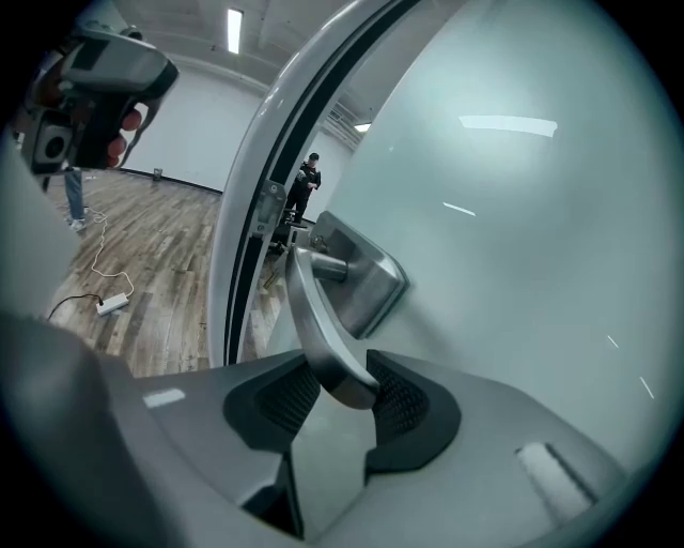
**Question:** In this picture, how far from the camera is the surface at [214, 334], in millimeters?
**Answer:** 256 millimeters.

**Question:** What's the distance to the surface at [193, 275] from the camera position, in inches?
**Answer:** 45.1 inches.

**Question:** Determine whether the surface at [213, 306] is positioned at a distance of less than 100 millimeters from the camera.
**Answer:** Nope.

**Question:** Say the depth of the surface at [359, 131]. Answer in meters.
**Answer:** 3.232 meters.

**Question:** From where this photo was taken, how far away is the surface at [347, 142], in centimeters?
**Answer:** 348.9 centimeters.

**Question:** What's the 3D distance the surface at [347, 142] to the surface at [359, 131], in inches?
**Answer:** 16.6 inches.

